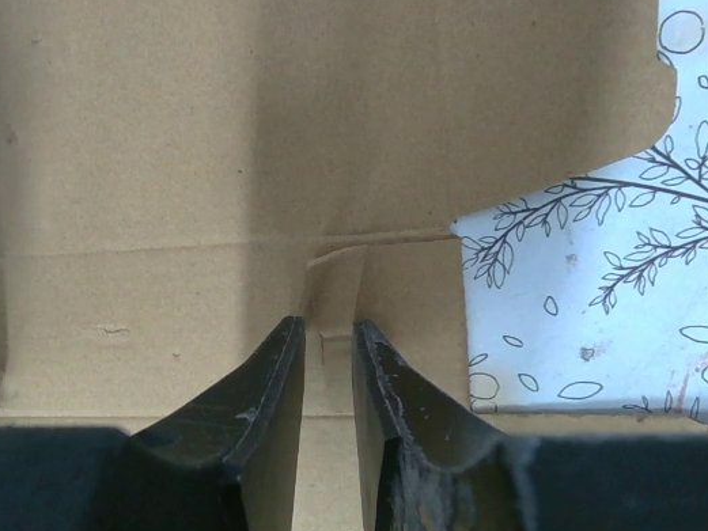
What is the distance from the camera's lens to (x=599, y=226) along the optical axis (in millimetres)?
139

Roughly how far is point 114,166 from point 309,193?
50 millimetres

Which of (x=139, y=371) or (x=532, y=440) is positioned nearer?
(x=532, y=440)

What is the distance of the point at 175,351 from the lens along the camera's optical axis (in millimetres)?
159

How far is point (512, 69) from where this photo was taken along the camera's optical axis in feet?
0.428

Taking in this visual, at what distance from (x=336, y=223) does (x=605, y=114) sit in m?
0.065

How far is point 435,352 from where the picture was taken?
0.496 feet

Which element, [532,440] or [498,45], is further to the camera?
[498,45]

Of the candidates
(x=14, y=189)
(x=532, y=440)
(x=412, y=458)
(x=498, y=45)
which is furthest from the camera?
(x=14, y=189)

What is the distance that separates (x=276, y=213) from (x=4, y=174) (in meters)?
0.073

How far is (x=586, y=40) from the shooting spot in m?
0.127

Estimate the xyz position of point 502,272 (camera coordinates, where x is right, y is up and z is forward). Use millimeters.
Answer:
(36, -2, 144)

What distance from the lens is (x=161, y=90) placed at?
5.47 inches

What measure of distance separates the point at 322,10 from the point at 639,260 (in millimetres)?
93

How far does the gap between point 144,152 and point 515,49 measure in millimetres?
91

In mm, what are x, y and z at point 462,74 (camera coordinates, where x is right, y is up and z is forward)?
(24, 43, 131)

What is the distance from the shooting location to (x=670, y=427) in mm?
150

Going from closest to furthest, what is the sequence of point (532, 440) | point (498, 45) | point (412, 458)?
point (532, 440) → point (412, 458) → point (498, 45)

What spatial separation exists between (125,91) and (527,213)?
10.1 centimetres

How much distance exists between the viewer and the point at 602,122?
13.2 centimetres

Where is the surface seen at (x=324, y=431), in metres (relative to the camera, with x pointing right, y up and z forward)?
(-0.008, -0.045, 0.160)

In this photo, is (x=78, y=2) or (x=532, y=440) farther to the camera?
(x=78, y=2)

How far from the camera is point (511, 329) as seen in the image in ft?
0.485
